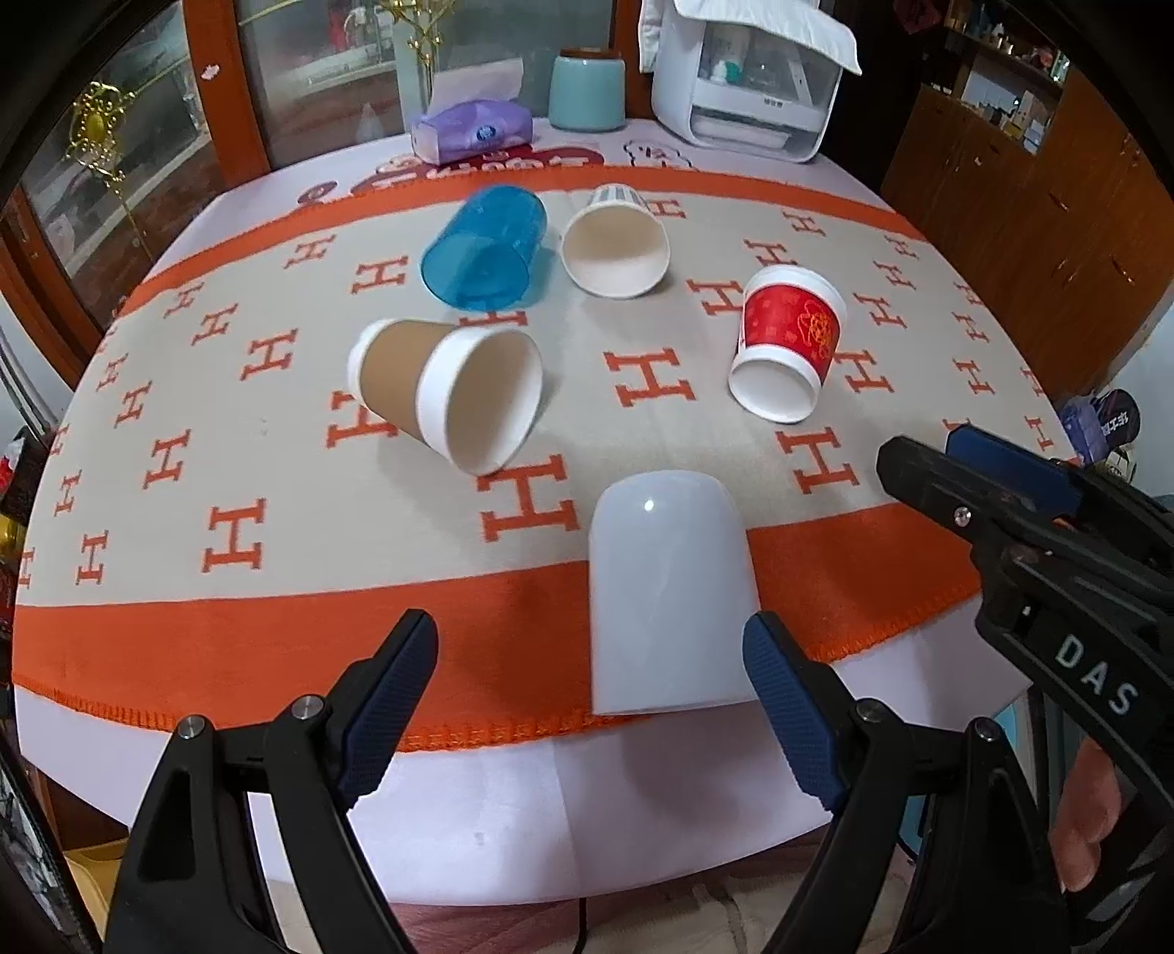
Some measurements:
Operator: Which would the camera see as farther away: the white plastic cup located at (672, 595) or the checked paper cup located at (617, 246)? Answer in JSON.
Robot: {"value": "checked paper cup"}
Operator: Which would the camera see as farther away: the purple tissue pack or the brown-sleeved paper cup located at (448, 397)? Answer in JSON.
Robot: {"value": "purple tissue pack"}
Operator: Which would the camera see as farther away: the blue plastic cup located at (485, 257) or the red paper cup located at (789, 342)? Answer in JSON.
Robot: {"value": "blue plastic cup"}
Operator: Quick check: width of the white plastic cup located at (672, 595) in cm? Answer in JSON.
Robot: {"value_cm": 6.2}
